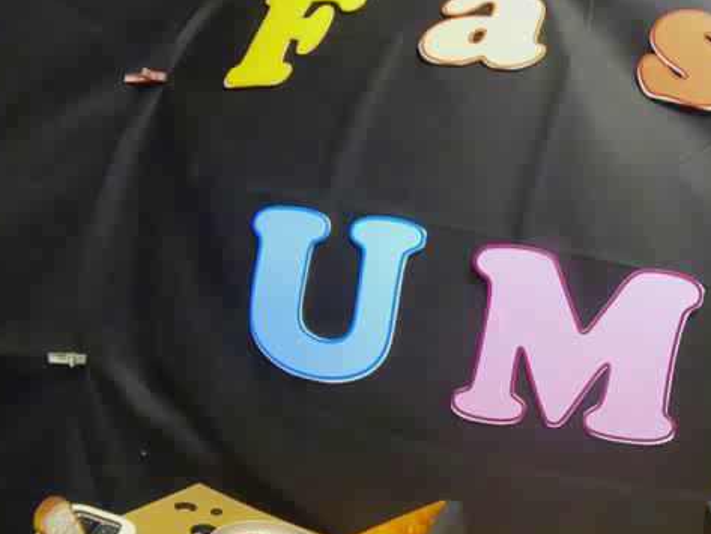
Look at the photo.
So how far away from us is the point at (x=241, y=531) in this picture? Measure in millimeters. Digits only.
747
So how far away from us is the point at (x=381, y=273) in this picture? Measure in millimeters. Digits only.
791
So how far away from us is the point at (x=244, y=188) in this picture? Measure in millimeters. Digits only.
932
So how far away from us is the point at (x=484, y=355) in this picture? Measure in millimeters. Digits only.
704
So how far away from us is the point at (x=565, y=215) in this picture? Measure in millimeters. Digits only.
687
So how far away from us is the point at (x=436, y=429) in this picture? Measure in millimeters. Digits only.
727
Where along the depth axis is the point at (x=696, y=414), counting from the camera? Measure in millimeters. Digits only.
561
